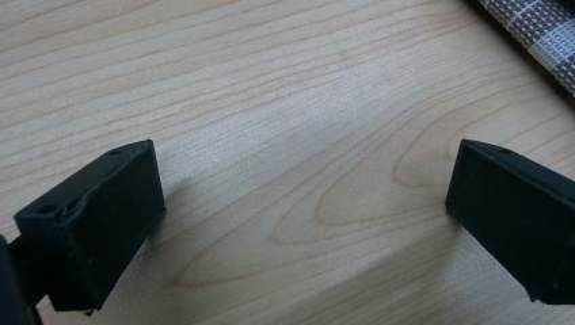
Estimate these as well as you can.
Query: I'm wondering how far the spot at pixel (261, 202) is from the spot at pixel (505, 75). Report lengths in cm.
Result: 11.2 centimeters
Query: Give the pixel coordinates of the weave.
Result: (536, 26)
